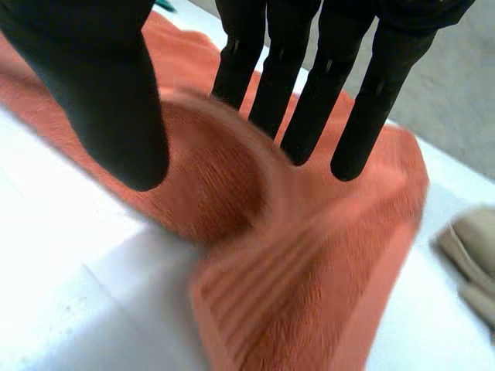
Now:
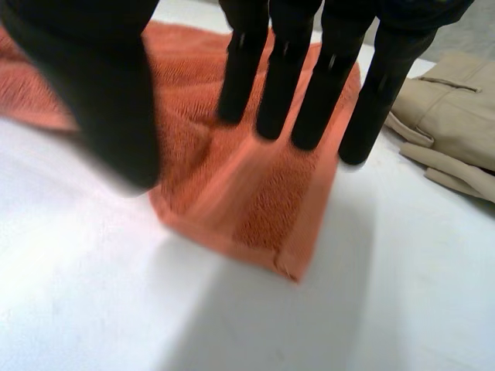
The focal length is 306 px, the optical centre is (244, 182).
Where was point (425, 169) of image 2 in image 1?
[493, 331]
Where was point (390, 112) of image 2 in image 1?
[460, 242]
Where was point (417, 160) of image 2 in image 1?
[483, 314]
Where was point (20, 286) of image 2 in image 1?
out of view
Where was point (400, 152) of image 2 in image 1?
[460, 292]
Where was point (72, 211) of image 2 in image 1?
[35, 273]
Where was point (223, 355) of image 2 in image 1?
out of view
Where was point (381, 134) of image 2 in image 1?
[439, 261]
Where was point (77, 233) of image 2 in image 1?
[27, 311]
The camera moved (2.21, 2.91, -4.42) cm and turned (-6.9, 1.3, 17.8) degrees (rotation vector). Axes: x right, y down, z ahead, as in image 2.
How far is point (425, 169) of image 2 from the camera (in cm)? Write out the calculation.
Match in image 1: (493, 331)
Lens distortion: small
Without the rotation = (493, 331) rotated by (6.9, -1.3, -17.8) degrees = (500, 210)
Parallax in x = 500 − 425 = 75 px
Pixels from centre = 500 − 244 = 256 px
Depth = (focal length × move right − pixels from centre × move ahead) / parallax = (306 × 2.21 − 256 × (-4.42)) / 75 = (676.26 − (-1131.52)) / 75 = 1807.78 / 75 = 24.1 cm
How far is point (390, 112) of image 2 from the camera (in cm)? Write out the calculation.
Match in image 1: (460, 242)
Lens distortion: small
Without the rotation = (460, 242) rotated by (6.9, -1.3, -17.8) degrees = (451, 138)
Parallax in x = 451 − 390 = 61 px
Pixels from centre = 451 − 244 = 207 px
Depth = (focal length × move right − pixels from centre × move ahead) / parallax = (306 × 2.21 − 207 × (-4.42)) / 61 = (676.26 − (-914.94)) / 61 = 1591.2 / 61 = 26.1 cm
